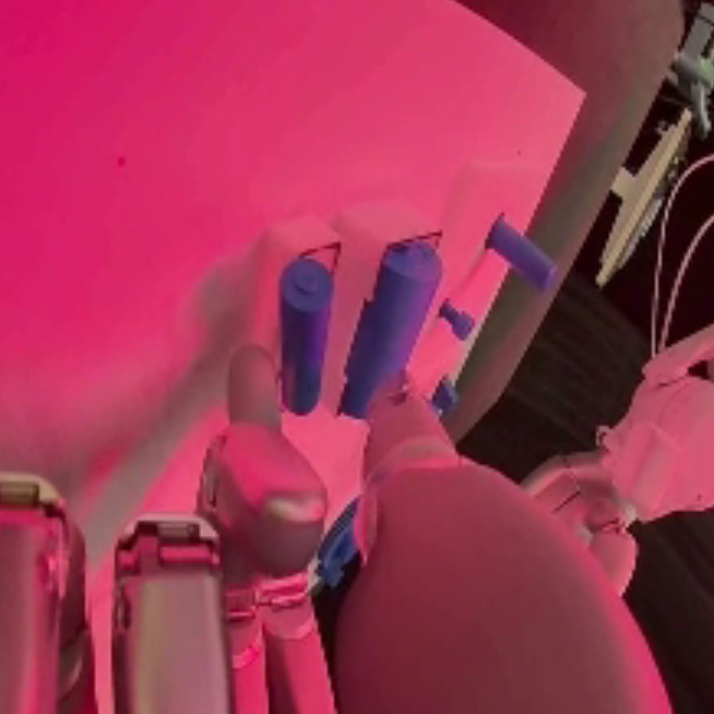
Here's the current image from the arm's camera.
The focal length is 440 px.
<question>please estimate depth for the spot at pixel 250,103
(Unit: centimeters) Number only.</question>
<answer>10.3</answer>
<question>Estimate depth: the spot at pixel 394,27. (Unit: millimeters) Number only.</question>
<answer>128</answer>
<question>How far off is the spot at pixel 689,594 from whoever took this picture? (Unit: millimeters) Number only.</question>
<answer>1163</answer>
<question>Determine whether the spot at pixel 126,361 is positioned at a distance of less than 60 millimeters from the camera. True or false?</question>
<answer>false</answer>
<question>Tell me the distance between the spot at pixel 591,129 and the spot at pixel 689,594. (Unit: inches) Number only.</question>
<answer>57.3</answer>
